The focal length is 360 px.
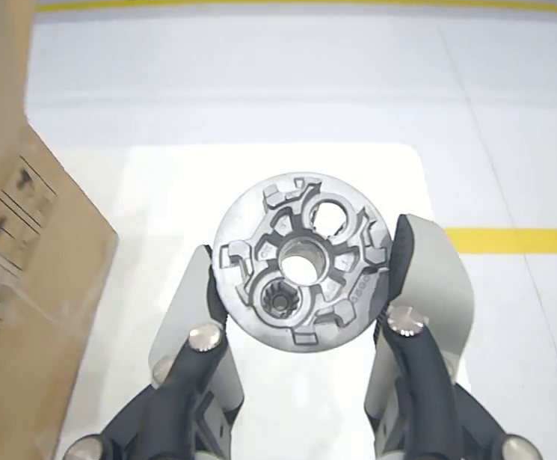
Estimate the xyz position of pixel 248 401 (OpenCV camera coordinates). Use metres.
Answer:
(-0.026, 0.147, 0.305)

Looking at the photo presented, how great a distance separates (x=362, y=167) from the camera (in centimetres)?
42.0

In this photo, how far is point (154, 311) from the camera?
35.4 cm

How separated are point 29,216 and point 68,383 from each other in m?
0.147

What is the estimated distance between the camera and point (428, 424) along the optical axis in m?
0.062

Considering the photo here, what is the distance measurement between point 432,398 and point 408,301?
0.086 ft

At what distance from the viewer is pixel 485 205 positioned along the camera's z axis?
1.128 m

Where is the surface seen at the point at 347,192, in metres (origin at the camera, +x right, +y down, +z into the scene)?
(0.021, -0.010, 0.113)

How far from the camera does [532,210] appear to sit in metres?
1.104

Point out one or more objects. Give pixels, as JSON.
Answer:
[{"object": "round grey metal disc", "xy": [301, 270]}]

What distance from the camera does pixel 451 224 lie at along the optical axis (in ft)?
3.591

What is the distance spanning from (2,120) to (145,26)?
6.354 ft

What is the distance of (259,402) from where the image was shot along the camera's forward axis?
0.303 meters

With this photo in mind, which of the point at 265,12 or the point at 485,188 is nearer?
the point at 485,188

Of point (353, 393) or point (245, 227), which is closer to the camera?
point (245, 227)

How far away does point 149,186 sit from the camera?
0.433 metres

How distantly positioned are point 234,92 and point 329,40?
0.585 m

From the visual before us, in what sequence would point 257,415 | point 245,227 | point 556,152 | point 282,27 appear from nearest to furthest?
1. point 245,227
2. point 257,415
3. point 556,152
4. point 282,27
